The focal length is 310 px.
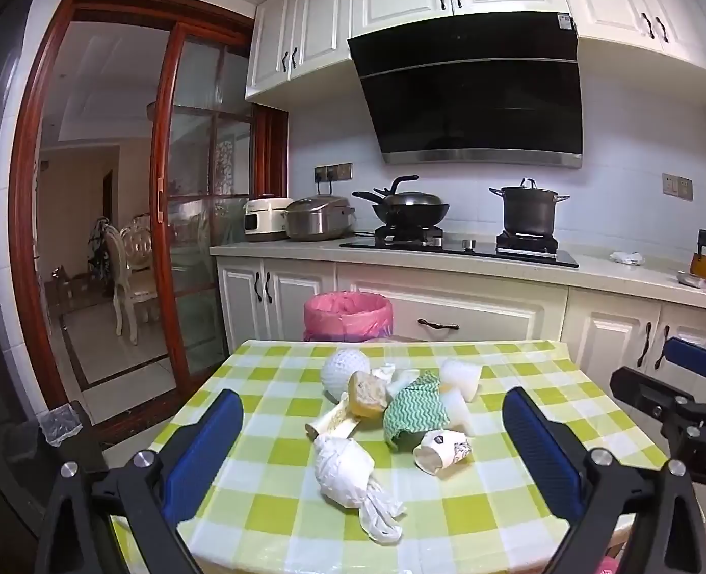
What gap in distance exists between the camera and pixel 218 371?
2.049 feet

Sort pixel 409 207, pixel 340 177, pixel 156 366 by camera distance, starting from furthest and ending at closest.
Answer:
pixel 156 366 → pixel 340 177 → pixel 409 207

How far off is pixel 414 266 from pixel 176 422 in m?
0.715

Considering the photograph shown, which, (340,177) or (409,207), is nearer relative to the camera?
(409,207)

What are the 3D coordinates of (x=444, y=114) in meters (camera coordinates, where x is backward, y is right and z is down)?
(-1.101, 0.356, -0.703)

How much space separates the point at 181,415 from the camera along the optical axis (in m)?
0.465

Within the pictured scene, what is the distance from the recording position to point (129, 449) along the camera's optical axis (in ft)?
3.460

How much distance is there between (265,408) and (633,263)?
4.206ft

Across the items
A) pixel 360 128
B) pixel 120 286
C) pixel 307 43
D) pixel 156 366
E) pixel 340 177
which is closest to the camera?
pixel 307 43

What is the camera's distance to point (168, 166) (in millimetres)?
1319

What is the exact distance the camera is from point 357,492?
0.278m

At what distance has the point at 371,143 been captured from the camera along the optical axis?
1.517 meters

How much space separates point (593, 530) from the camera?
38 mm

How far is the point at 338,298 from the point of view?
98.2 centimetres

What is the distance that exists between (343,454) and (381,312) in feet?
1.702

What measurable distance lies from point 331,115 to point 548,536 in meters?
1.913

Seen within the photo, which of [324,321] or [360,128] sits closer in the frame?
[324,321]

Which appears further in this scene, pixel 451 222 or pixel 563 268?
pixel 451 222

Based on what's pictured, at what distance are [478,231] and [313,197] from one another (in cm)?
77.4

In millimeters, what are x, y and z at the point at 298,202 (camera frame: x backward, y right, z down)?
(-1423, -254, -394)

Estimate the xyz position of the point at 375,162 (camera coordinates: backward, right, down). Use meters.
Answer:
(-1.532, 0.108, -0.643)

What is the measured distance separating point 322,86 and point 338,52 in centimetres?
29.0

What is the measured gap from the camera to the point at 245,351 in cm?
73.2
